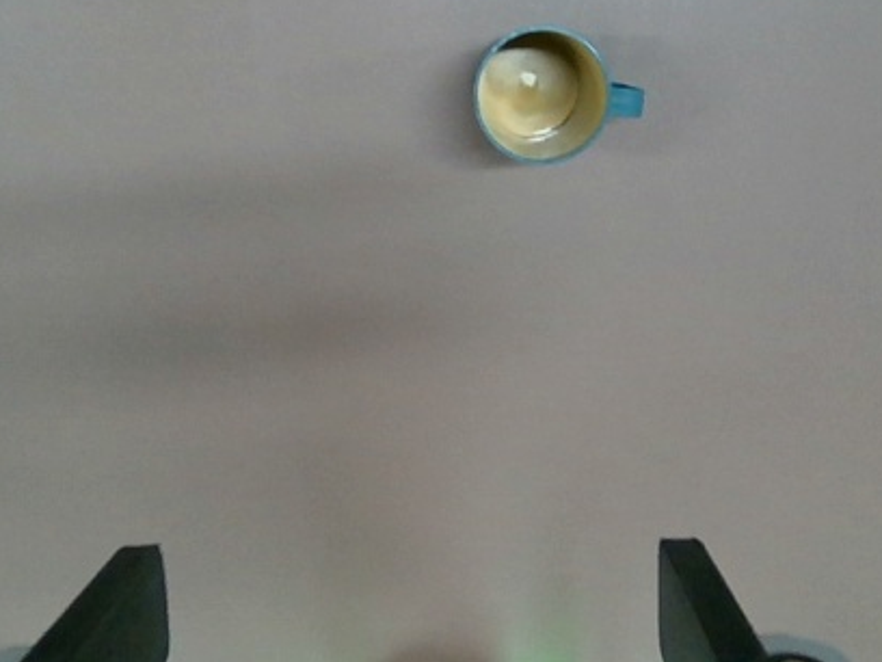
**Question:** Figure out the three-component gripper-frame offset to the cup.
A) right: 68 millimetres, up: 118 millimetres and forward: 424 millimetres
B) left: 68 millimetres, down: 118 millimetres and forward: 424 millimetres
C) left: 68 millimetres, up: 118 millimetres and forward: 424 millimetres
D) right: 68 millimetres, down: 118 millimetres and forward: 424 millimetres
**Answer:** A

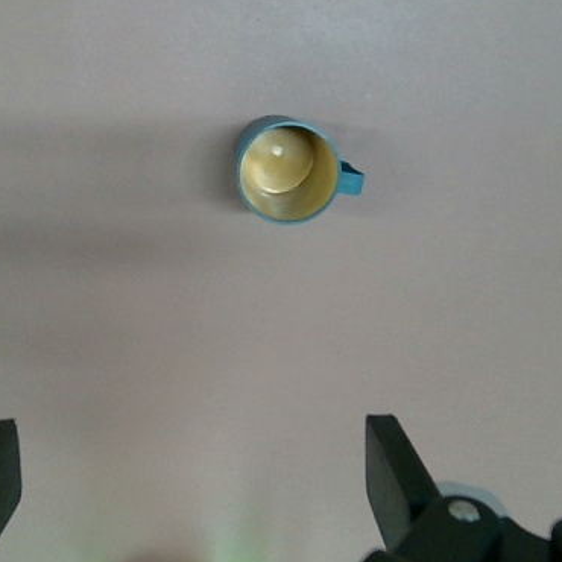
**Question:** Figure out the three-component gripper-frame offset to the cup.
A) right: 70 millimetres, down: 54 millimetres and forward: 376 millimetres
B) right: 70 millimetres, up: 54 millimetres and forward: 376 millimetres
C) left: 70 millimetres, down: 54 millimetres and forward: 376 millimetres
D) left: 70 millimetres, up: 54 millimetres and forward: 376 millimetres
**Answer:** B

